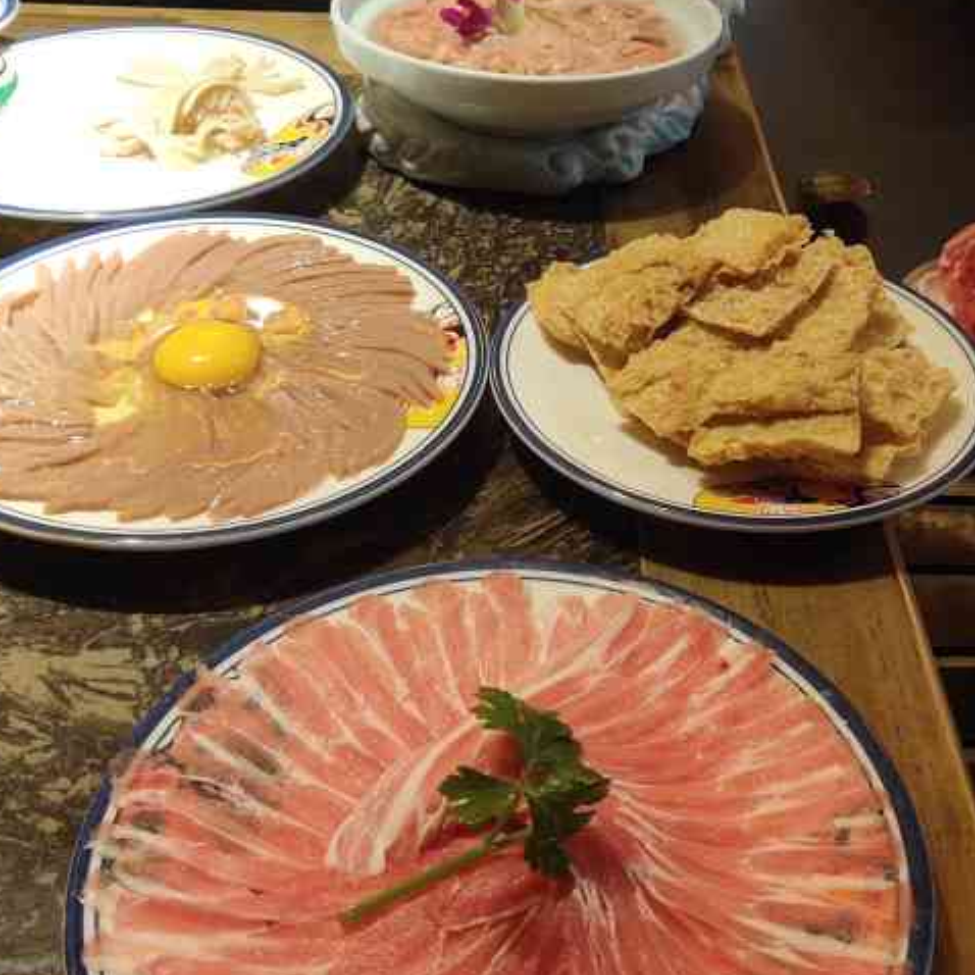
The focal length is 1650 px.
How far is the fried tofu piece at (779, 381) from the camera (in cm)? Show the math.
Edges: (704, 390), (858, 379)
True span ≈ 6.4 cm
Apparent span = √((858 − 704)² + (390 − 379)²) = 154 px
Depth = focal length × true span / apparent span = 1650 × 6.4 / 154 = 68.6 cm
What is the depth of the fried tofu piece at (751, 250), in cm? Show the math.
Edges: (692, 242), (809, 234)
True span ≈ 5.2 cm
Apparent span = √((809 − 692)² + (242 − 234)²) = 117 px
Depth = focal length × true span / apparent span = 1650 × 5.2 / 117 = 73.3 cm
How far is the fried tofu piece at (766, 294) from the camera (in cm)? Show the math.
Edges: (688, 318), (842, 248)
True span ≈ 7.4 cm
Apparent span = √((842 − 688)² + (318 − 248)²) = 169 px
Depth = focal length × true span / apparent span = 1650 × 7.4 / 169 = 72.2 cm
